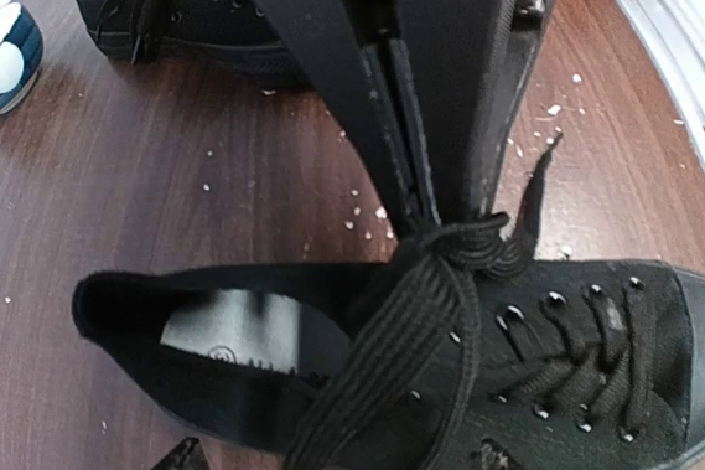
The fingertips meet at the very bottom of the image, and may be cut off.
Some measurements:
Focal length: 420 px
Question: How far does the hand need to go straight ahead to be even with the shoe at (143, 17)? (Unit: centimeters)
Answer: approximately 17.4 centimeters

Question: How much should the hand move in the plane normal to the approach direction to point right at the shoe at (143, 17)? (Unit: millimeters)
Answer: 115 millimeters left, 126 millimeters up

